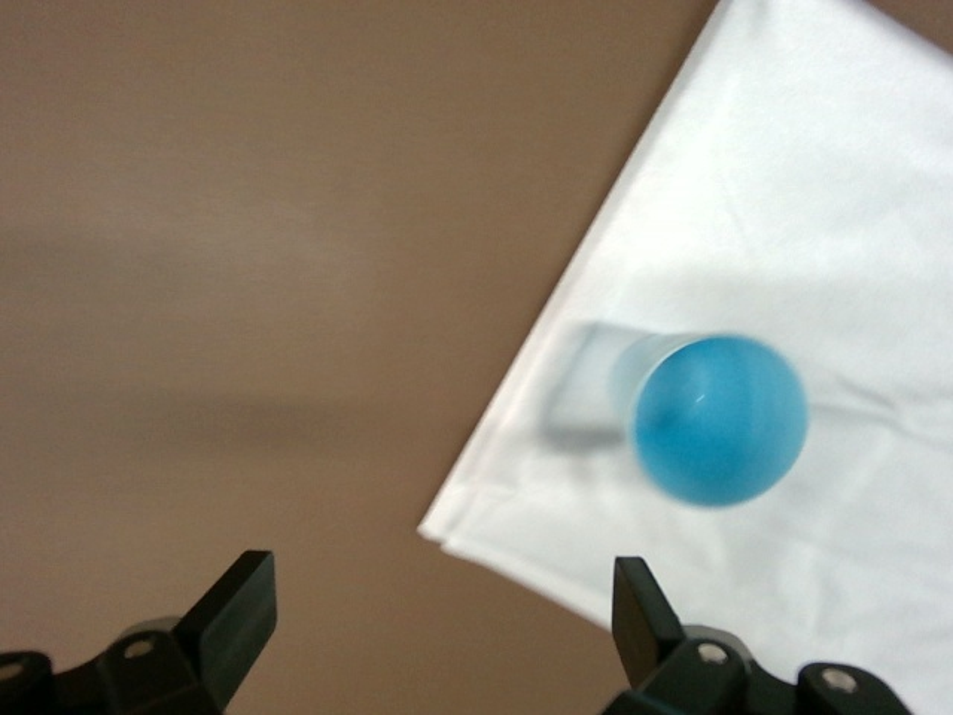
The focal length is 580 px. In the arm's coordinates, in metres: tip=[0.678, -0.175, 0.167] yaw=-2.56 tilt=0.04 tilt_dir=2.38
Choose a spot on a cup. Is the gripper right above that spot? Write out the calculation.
Cup: at (709, 405)
Going straight down, the gripper lands at: (460, 433)
Gap right in the picture: about 0.131 m
Gap up in the picture: about 0.019 m
Picture right, in the arm's axes = (cos(yaw), sin(yaw)) = (cos(-2.56), sin(-2.56)) = (-0.836, -0.549)
Picture up, in the arm's axes = (-sin(yaw), cos(yaw)) = (0.549, -0.836)
Move = gap right * picture right + gap up * picture up = 0.131 * (-0.836, -0.549) + 0.019 * (0.549, -0.836) = (-0.099, -0.088) m
Goal = tip + move = (0.678, -0.175) + (-0.099, -0.088) = (0.579, -0.263) m
Distance to move = sqrt((-0.099)^2 + (-0.088)^2) = 0.132 m
Lined up (within 0.02 m)? 0.132 >= 0.02, so no
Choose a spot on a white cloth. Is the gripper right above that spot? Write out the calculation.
White cloth: at (779, 207)
Going straight down, the gripper lands at: (460, 433)
Gap right in the picture: about 0.178 m
Gap up in the picture: about 0.123 m
Picture right, in the arm's axes = (cos(yaw), sin(yaw)) = (cos(-2.56), sin(-2.56)) = (-0.836, -0.549)
Picture up, in the arm's axes = (-sin(yaw), cos(yaw)) = (0.549, -0.836)
Move = gap right * picture right + gap up * picture up = 0.178 * (-0.836, -0.549) + 0.123 * (0.549, -0.836) = (-0.081, -0.201) m
Goal = tip + move = (0.678, -0.175) + (-0.081, -0.201) = (0.597, -0.376) m
Distance to move = sqrt((-0.081)^2 + (-0.201)^2) = 0.217 m
Lined up (within 0.02 m)? 0.217 >= 0.02, so no
